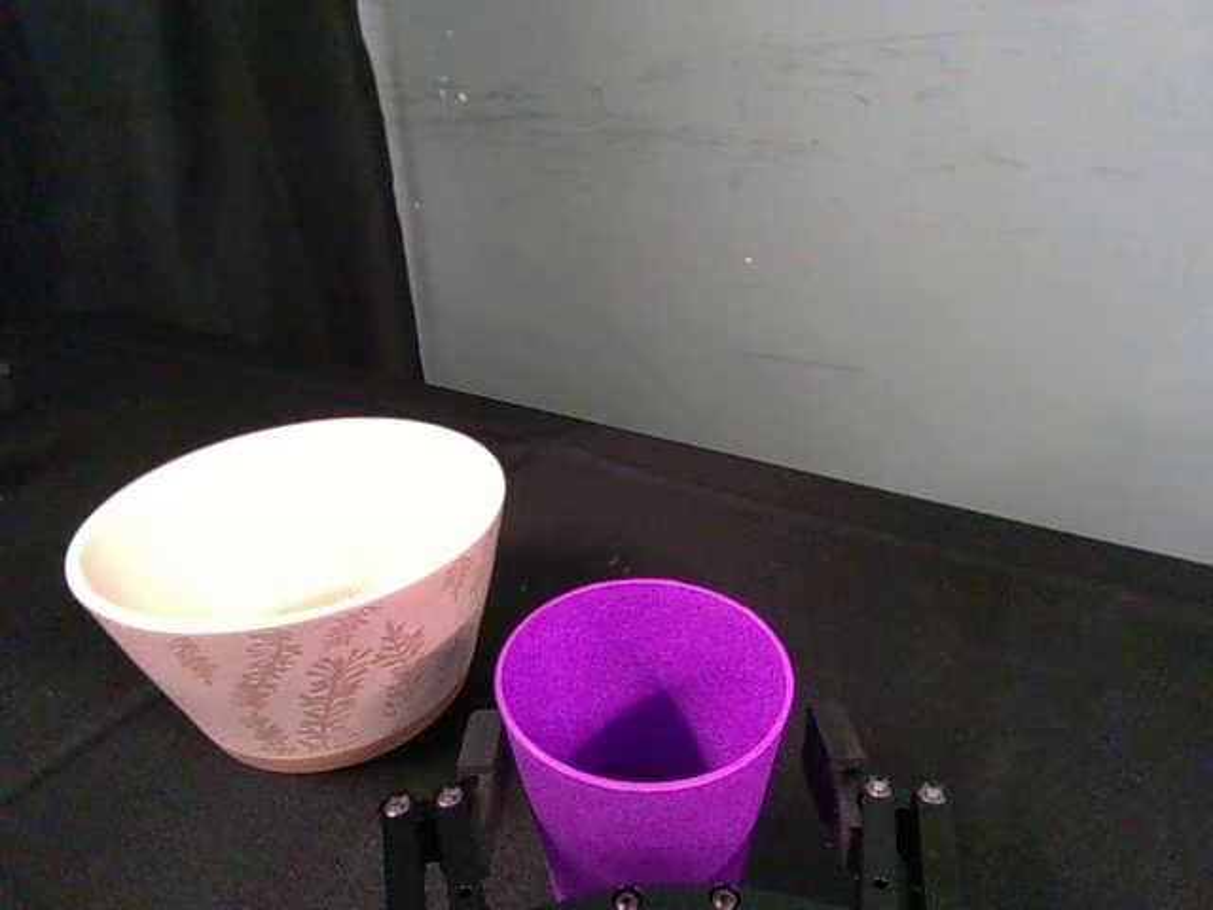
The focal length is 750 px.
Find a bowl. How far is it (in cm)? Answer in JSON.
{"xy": [292, 577], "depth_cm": 30.3}
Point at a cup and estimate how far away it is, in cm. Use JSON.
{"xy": [647, 691], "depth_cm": 16.7}
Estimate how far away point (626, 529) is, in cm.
37.1
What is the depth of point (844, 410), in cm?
70.8
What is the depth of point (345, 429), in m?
0.30
